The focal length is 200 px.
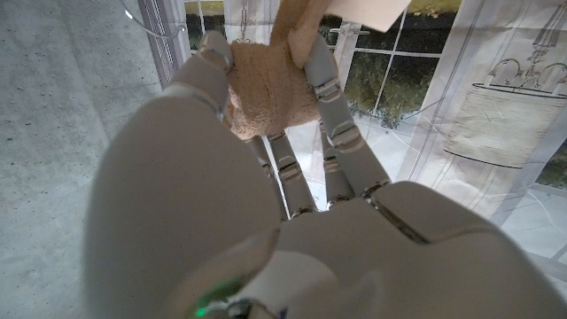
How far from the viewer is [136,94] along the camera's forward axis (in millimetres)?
844

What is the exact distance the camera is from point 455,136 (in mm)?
352

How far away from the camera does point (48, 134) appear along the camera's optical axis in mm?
642

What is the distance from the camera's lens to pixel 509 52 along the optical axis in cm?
29.4

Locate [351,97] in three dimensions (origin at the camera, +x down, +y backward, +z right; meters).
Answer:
(-0.134, -0.426, 0.156)

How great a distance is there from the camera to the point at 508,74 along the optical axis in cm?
30.2

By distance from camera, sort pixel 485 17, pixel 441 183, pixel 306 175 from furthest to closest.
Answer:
pixel 306 175 → pixel 441 183 → pixel 485 17

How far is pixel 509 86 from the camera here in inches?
11.99

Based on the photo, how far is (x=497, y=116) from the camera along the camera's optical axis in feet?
1.053

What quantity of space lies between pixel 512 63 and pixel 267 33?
0.461m

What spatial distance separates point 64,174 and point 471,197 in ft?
3.883

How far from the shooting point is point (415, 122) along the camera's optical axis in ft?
1.224

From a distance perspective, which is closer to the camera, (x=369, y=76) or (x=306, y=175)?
(x=369, y=76)

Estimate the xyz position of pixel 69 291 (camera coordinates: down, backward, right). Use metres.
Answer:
(0.498, -0.845, -0.898)

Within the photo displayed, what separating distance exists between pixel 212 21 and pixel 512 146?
0.736 metres

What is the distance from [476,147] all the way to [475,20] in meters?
0.186

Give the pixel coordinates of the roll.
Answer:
(265, 84)

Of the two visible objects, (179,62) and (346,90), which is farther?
(179,62)
